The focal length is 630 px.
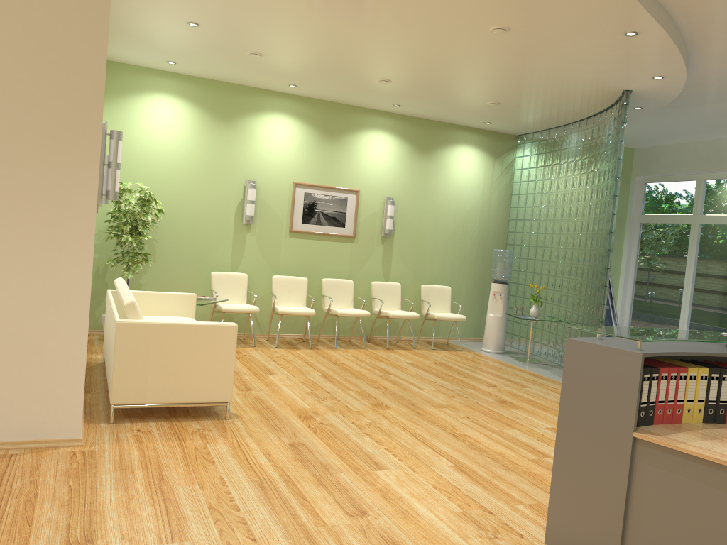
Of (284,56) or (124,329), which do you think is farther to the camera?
(284,56)

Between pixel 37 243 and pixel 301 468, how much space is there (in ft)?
7.00

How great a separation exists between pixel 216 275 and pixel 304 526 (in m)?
5.38

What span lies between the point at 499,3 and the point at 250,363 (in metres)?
4.37

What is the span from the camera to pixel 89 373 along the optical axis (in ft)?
19.2

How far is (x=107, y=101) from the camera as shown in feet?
25.1

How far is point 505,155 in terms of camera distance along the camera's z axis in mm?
10043

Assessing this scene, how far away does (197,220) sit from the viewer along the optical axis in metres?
8.20

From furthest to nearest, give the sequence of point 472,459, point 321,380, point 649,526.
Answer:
point 321,380 > point 472,459 > point 649,526

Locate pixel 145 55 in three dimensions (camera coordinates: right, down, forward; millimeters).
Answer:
(-2514, -2498, 7250)

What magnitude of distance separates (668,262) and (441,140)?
4397mm

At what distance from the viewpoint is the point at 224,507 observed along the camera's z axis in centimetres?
333

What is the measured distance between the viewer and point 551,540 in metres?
3.20

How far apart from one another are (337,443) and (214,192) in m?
4.71

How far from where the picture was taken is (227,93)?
8218 millimetres

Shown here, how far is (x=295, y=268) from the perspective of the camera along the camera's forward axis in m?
8.80

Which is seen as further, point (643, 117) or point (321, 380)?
point (643, 117)

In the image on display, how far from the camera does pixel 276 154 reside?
8552mm

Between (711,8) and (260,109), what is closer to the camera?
(711,8)

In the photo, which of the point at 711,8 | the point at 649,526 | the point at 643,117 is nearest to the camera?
the point at 649,526

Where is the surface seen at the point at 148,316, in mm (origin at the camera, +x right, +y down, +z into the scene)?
(-2130, 440, 6245)

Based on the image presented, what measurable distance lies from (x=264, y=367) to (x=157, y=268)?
2.26 m

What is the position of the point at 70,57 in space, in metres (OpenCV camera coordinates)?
(-1.78, -1.31, 3.82)
